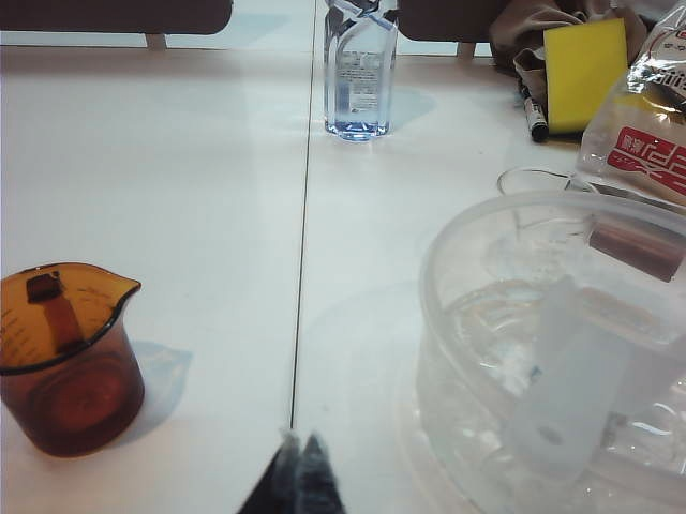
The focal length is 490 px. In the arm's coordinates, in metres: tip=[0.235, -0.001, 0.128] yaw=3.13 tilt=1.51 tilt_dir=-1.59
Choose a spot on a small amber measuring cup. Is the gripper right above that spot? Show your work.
Small amber measuring cup: at (65, 358)
Spot straight below the gripper: below the image
Offset right in the image: about -0.089 m
Offset up in the image: about 0.059 m
Image right, in the arm's axes = (cos(yaw), sin(yaw)) = (cos(3.13), sin(3.13)) = (-1.000, 0.012)
Image up, in the arm's axes = (-sin(yaw), cos(yaw)) = (-0.012, -1.000)
Move = offset right * image right + offset up * image up = -0.089 * (-1.000, 0.012) + 0.059 * (-0.012, -1.000) = (0.088, -0.060) m
Target = tip + move = (0.235, -0.001) + (0.088, -0.060) = (0.323, -0.061) m
Distance to move = sqrt(0.088^2 + (-0.060)^2) = 0.107 m
Lined up (within 0.02 m)? 0.107 >= 0.02, so no
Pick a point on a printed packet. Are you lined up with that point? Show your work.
Printed packet: at (654, 118)
Spot straight below the gripper: below the image
Offset right in the image: about 0.212 m
Offset up in the image: about 0.272 m
Image right, in the arm's axes = (cos(yaw), sin(yaw)) = (cos(3.13), sin(3.13)) = (-1.000, 0.012)
Image up, in the arm's axes = (-sin(yaw), cos(yaw)) = (-0.012, -1.000)
Move = offset right * image right + offset up * image up = 0.212 * (-1.000, 0.012) + 0.272 * (-0.012, -1.000) = (-0.215, -0.269) m
Target = tip + move = (0.235, -0.001) + (-0.215, -0.269) = (0.020, -0.270) m
Distance to move = sqrt((-0.215)^2 + (-0.269)^2) = 0.344 m
Lined up (within 0.02 m)? 0.344 >= 0.02, so no
